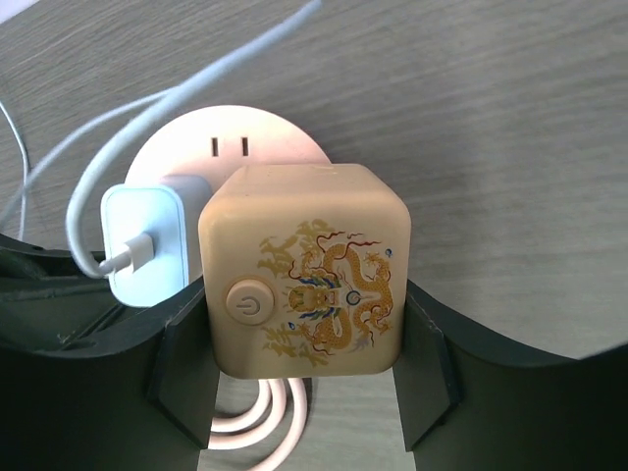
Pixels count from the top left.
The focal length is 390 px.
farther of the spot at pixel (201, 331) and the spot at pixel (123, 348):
The spot at pixel (201, 331)
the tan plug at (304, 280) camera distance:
10.0 cm
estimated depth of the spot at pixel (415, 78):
18.1 cm
